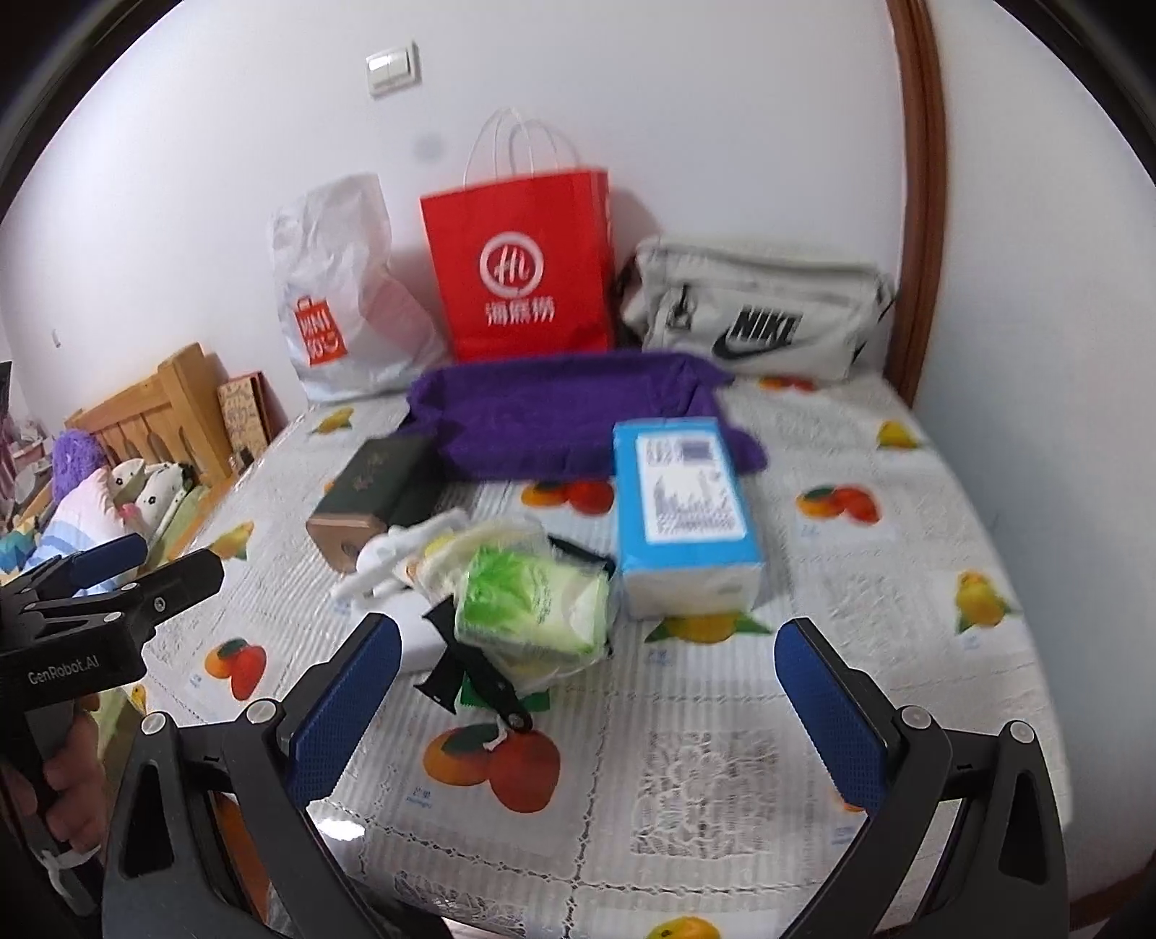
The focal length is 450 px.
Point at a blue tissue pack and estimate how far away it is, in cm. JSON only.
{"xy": [688, 546], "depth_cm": 26.8}
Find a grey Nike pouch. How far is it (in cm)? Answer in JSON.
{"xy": [752, 308], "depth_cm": 49.1}
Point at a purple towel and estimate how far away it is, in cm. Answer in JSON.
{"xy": [519, 419], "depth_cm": 50.2}
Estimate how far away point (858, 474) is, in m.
0.39
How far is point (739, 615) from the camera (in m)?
0.29
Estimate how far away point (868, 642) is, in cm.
25.3
